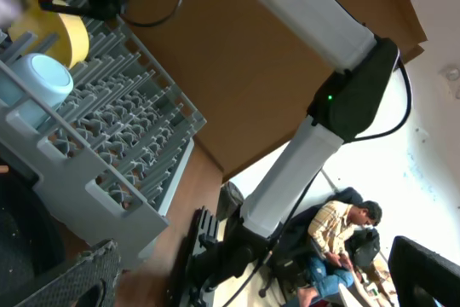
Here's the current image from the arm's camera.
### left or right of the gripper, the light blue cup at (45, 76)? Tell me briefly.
From the hand's current position, the light blue cup at (45, 76) is to the left.

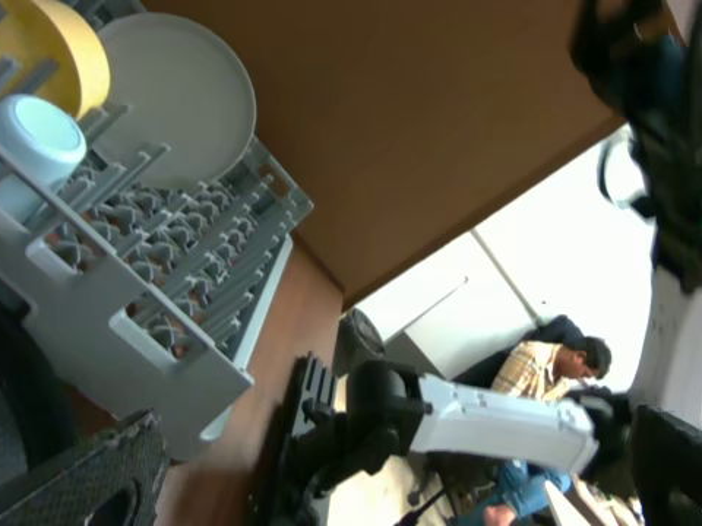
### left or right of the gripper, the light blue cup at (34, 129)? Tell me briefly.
From the hand's current position, the light blue cup at (34, 129) is to the left.

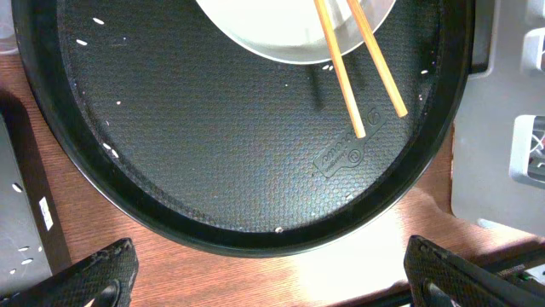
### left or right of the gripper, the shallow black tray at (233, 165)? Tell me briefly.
From the hand's current position, the shallow black tray at (233, 165) is to the left.

